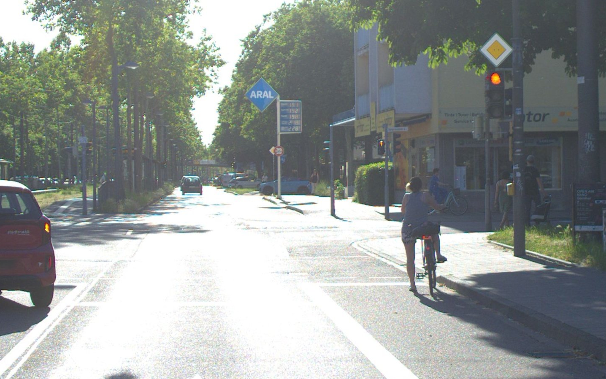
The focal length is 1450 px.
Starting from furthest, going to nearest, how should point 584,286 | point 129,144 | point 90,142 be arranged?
point 129,144
point 90,142
point 584,286

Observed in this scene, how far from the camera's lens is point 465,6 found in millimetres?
29808

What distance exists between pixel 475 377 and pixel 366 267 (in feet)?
39.8

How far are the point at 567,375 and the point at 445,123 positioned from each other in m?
44.7

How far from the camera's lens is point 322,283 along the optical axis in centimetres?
2025

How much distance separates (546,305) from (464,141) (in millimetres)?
40157

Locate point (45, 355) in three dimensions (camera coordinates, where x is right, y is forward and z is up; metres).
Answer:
(-2.21, 12.36, -1.41)

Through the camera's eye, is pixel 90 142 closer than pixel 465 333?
No

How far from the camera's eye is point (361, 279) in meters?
21.2

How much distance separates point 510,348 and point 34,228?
593cm

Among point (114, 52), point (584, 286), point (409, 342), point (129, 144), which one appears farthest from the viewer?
point (114, 52)

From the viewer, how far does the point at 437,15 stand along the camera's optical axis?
2786 centimetres

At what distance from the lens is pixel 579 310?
15.5 metres

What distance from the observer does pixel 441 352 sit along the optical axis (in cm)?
1303

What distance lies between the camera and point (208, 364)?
471 inches

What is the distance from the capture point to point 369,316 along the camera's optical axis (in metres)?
15.9

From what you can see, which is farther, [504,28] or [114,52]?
[114,52]

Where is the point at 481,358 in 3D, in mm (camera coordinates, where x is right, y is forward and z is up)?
(1551, 12573, -1458)

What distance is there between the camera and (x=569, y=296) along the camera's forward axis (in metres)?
17.0

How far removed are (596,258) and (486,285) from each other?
12.7 ft

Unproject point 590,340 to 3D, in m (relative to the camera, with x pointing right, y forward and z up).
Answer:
(2.61, 13.11, -1.36)

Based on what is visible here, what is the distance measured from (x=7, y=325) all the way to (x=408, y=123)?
39.1m

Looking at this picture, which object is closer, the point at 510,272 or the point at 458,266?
the point at 510,272
